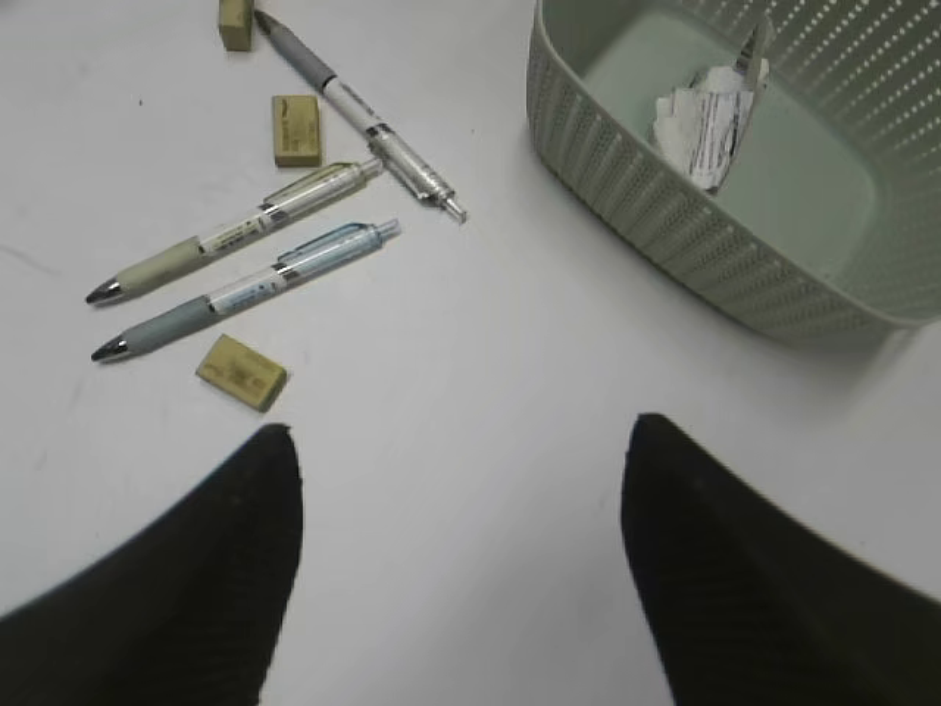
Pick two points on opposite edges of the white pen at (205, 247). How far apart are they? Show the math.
Actual size ≈ 14.4 cm
Opposite edges: (95, 304), (377, 159)
Apparent size = √((377 − 95)² + (304 − 159)²) = 317 px
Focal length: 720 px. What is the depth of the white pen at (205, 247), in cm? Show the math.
Distance from the camera = focal length × actual size ÷ apparent size = 720 × 14.4 ÷ 317 = 32.7 cm
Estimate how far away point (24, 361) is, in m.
0.318
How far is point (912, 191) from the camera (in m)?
0.360
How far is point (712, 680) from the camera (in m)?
0.087
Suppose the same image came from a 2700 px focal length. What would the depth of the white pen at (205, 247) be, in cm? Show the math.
Distance from the camera = focal length × actual size ÷ apparent size = 2700 × 14.4 ÷ 317 = 122.6 cm
